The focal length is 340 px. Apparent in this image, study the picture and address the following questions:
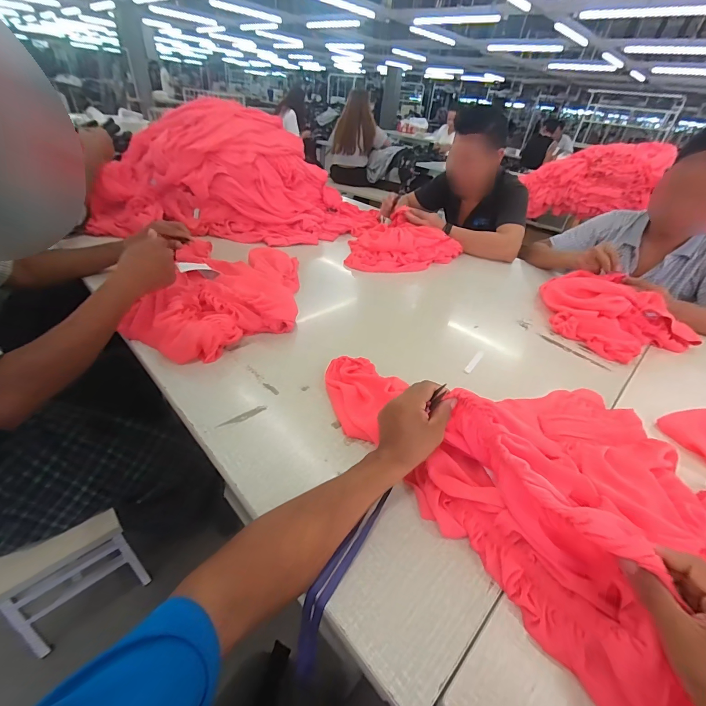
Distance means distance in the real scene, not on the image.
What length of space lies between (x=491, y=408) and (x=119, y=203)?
3.786ft

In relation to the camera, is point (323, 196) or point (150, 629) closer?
point (150, 629)

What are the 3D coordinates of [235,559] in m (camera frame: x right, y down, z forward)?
(-0.108, 0.189, 0.317)

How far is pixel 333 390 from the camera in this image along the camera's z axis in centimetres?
57.7

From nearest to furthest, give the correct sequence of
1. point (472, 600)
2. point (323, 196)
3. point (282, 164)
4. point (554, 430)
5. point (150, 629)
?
point (150, 629), point (472, 600), point (554, 430), point (282, 164), point (323, 196)

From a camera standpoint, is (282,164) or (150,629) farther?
(282,164)

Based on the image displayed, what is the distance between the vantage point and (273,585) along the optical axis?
327mm

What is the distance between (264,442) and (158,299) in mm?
397

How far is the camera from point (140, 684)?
0.230 m

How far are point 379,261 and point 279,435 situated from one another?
0.680 meters

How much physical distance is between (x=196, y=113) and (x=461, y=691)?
1434mm

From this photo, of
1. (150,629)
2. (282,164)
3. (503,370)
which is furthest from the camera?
(282,164)

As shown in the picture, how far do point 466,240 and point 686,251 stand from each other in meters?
0.592

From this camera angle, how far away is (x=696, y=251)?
945 millimetres

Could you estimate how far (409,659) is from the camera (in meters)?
0.321

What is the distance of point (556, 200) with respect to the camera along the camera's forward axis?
205.9cm

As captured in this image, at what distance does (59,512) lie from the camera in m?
0.636

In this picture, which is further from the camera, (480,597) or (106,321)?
(106,321)

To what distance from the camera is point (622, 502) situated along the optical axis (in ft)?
1.456

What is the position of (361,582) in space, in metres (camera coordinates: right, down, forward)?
(0.009, 0.245, 0.368)

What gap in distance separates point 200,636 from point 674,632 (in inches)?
15.04

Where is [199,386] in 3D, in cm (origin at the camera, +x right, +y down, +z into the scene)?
(-24.8, 5.5, 55.5)

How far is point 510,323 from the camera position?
845mm
